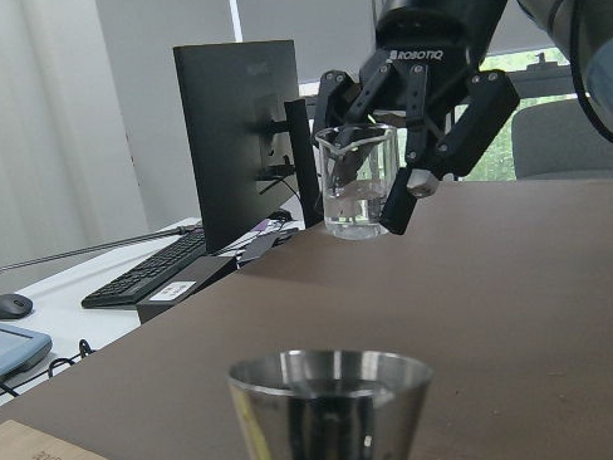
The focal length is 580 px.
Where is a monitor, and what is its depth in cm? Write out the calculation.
Location: (239, 87)
Endpoints: (233, 43), (263, 219)
Span in pixels = √((263 − 233)² + (219 − 43)²) = 179 px
Physical span ≈ 31.3 cm
Depth = focal length × physical span ÷ span in pixels = 580 × 31.3 ÷ 179 = 101.4 cm
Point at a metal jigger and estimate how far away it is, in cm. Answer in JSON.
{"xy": [328, 417], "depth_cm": 11.2}
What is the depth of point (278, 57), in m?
1.198
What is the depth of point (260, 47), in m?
1.114
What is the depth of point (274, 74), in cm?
117.8
